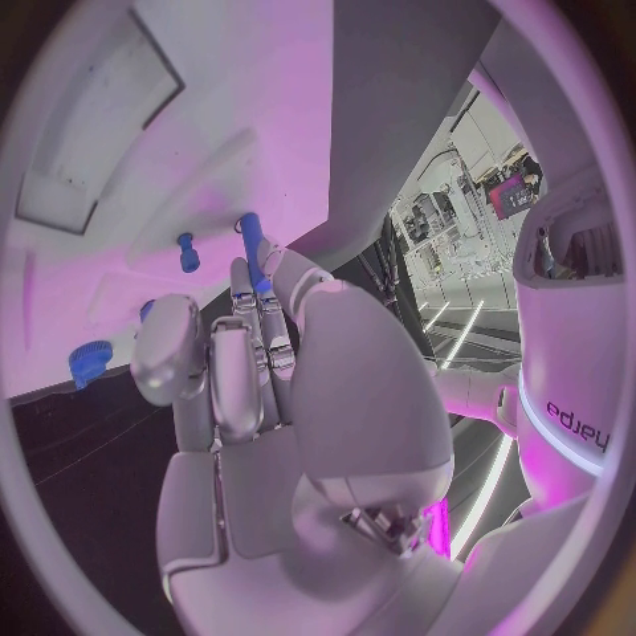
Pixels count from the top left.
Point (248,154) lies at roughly 0.08 m from the camera.
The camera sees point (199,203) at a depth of 0.09 m.
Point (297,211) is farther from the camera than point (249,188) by 0.06 m.
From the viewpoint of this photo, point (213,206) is 0.10 m away.
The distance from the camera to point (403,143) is 0.14 m.
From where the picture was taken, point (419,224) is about 2.76 m away.
